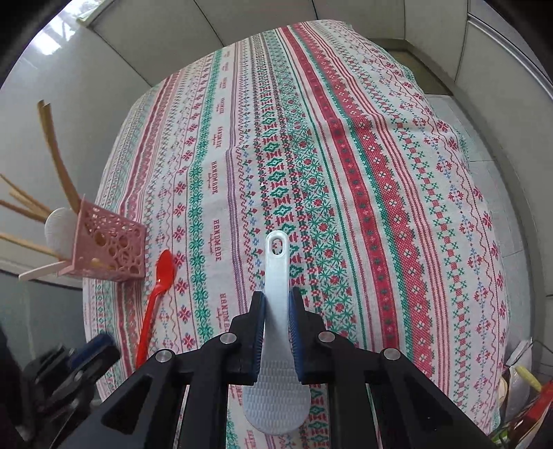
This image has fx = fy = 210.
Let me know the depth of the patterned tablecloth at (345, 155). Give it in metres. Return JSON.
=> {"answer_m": 0.18}
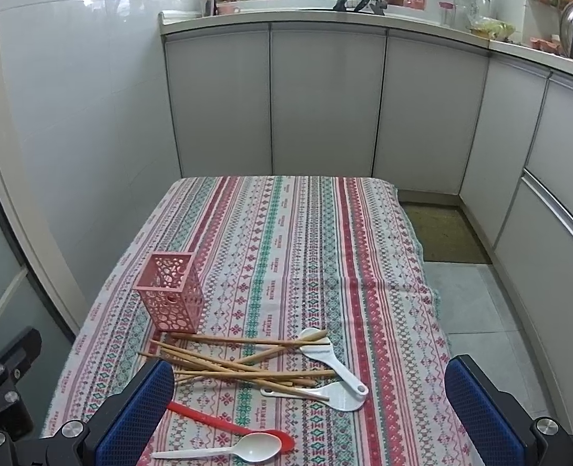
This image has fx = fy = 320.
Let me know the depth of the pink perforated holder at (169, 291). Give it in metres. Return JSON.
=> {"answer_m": 0.40}
